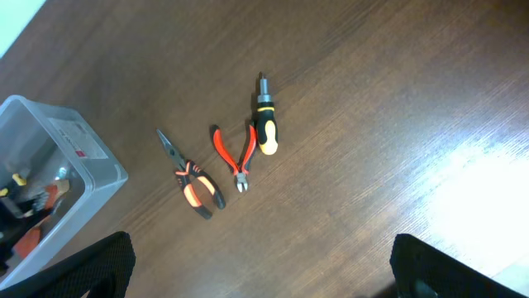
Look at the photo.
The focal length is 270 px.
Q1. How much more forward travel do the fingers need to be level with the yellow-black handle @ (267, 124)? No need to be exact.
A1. About 29 centimetres

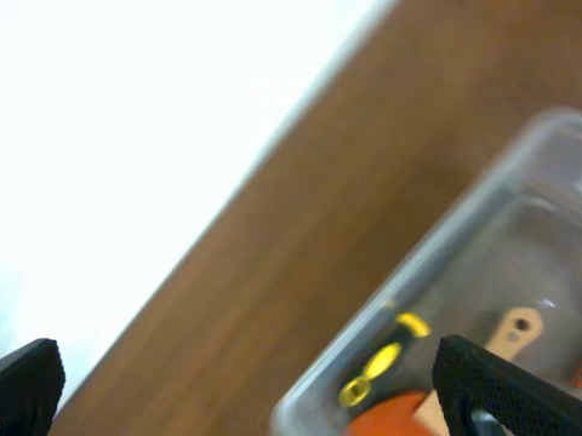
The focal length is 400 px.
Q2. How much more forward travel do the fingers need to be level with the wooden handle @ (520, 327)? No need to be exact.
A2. About 19 centimetres

